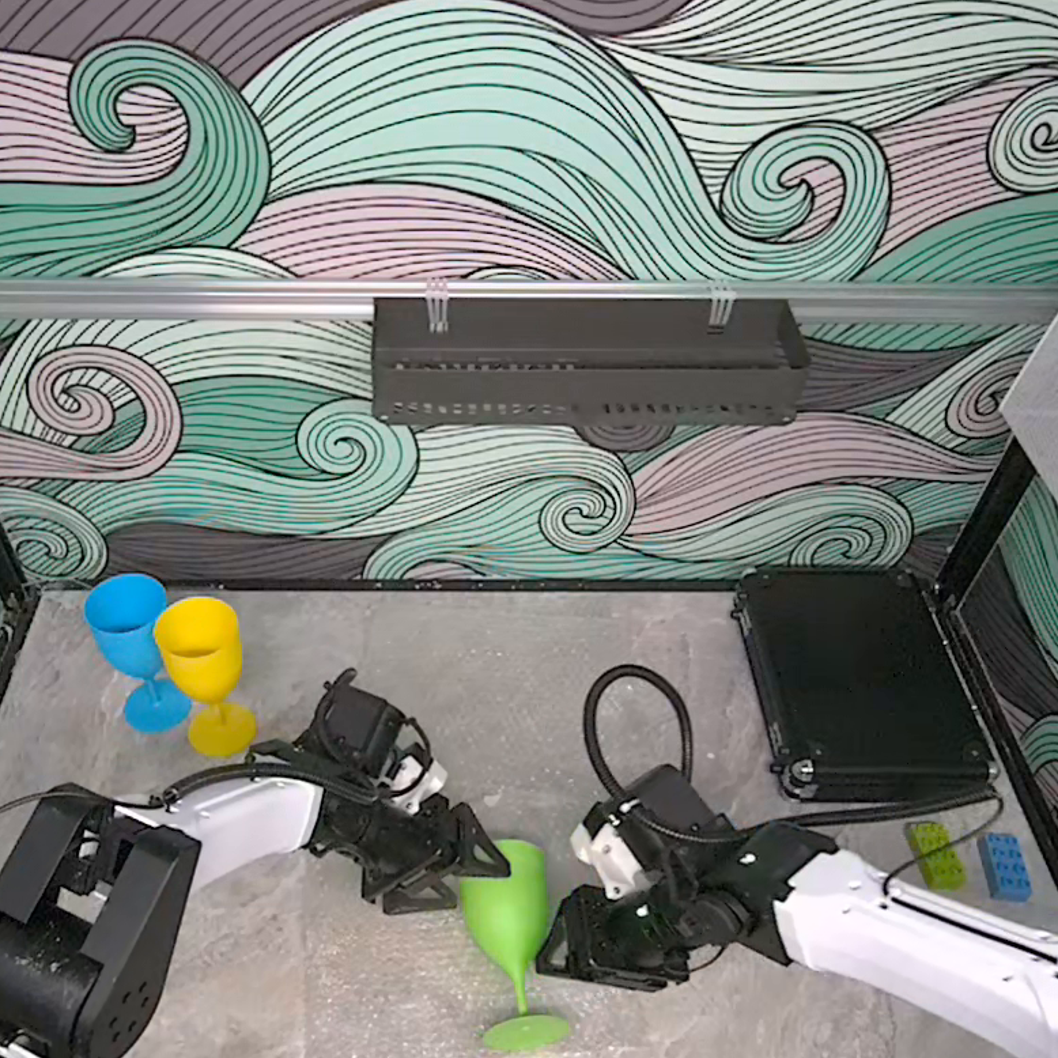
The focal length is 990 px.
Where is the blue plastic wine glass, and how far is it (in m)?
(125, 611), 0.992 m
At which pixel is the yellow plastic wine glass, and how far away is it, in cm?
(199, 637), 102.0 cm
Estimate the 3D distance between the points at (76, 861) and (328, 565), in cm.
73.4
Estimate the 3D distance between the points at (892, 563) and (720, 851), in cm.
74.6
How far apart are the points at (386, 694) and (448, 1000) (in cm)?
35.7
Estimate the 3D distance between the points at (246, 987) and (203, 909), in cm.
9.1
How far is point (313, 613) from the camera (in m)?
1.218
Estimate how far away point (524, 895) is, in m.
0.902
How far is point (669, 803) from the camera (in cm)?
68.8
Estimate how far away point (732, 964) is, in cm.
92.3
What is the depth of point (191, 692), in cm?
101.4
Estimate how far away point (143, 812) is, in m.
0.554
